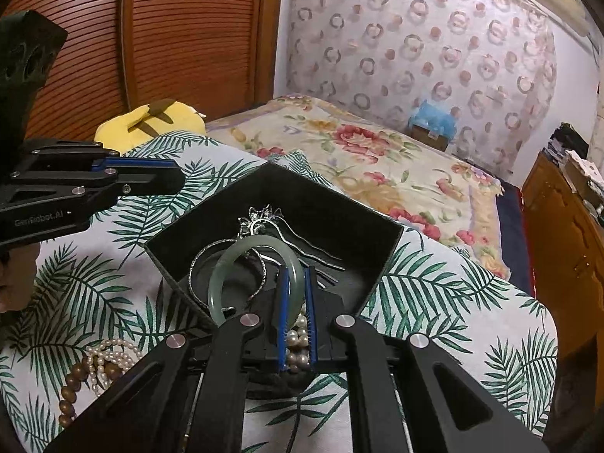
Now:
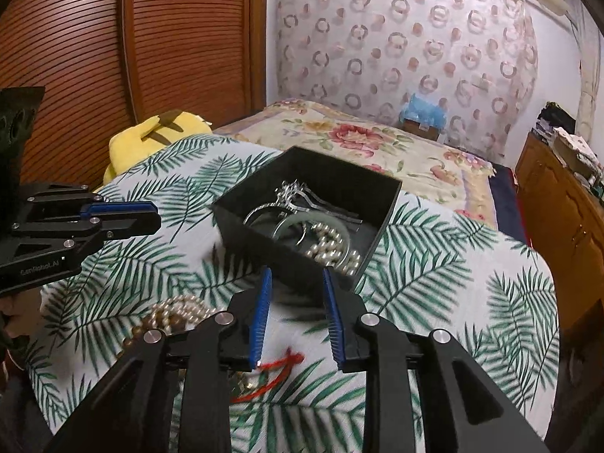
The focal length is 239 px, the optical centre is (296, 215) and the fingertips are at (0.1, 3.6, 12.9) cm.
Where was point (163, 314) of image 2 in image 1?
[98, 361]
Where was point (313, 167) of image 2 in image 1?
[289, 191]
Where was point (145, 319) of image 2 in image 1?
[84, 360]
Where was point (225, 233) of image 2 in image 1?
[164, 277]
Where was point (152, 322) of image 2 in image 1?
[89, 365]
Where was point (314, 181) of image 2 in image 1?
[291, 209]
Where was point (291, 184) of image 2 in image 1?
[261, 210]
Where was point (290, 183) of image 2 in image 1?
[259, 209]
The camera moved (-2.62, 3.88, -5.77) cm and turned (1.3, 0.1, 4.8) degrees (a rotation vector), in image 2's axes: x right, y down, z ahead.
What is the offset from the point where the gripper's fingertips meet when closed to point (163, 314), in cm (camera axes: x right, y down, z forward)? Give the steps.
Same point in image 1: (98, 361)
Lens distortion: too large to triangulate
Depth by eye ≈ 15.5 cm
Right of the camera ≈ -10.6 cm
Down from the camera ≈ 7.9 cm
From the fingertips = (right, down, depth) - fingertips = (-10.6, 7.9, 15.5) - (0.1, 3.6, 12.9) = (-10.7, 4.3, 2.6) cm
Would closing now pinch that exact spot? no
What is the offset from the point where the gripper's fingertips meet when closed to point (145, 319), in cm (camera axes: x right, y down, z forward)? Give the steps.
Same point in image 1: (84, 360)
Lens distortion: too large to triangulate
Depth by eye ≈ 15.1 cm
Right of the camera ≈ -12.3 cm
Down from the camera ≈ 8.5 cm
From the fingertips = (right, down, depth) - fingertips = (-12.3, 8.5, 15.1) - (0.1, 3.6, 12.9) = (-12.4, 4.9, 2.2) cm
Would closing now pinch that exact spot? no
